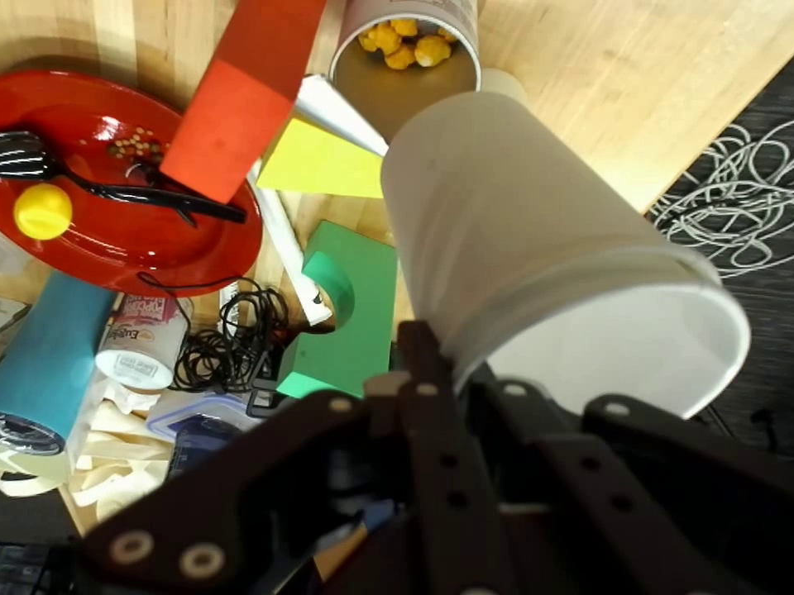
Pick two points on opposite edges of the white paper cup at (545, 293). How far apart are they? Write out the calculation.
Real size ≈ 12.2 cm
Edges: (385, 158), (690, 414)
Apparent size = sqrt((690 - 385)^2 + (414 - 158)^2) = 398 px
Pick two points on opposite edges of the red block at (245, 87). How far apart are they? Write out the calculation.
Real size ≈ 3.7 cm
Edges: (207, 69), (291, 110)
Apparent size = sqrt((291 - 207)^2 + (110 - 69)^2) = 93 px
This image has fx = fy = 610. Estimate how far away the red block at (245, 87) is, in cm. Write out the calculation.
Distance = focal length * real size / apparent size = 610 * 3.7 / 93 = 24.3 cm
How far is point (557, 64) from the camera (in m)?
0.37
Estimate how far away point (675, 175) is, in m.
0.43
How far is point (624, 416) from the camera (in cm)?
11.7
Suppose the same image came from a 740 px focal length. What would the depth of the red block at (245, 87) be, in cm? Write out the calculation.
Distance = focal length * real size / apparent size = 740 * 3.7 / 93 = 29.4 cm
